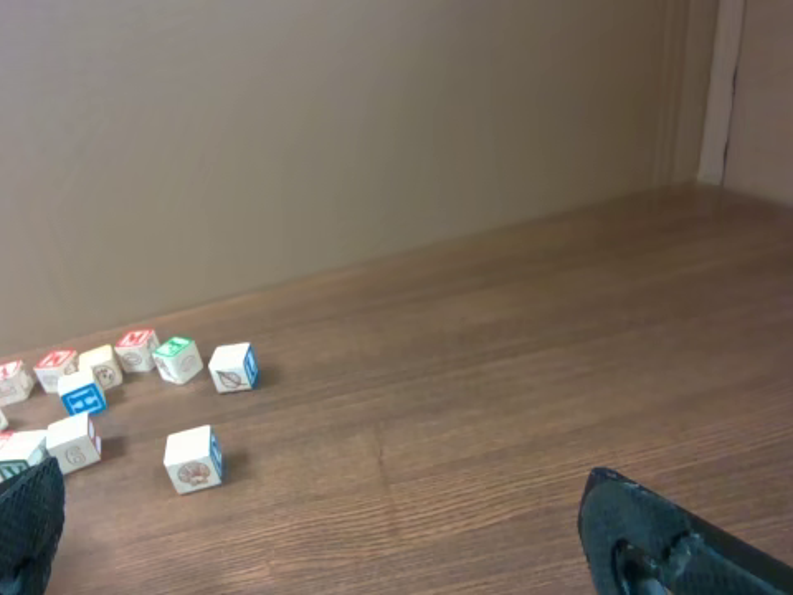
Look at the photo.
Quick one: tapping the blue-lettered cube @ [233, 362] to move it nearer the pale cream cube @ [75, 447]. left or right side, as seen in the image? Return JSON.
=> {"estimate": "right"}
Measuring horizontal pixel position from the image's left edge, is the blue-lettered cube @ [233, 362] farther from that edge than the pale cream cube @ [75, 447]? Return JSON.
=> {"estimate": "yes"}
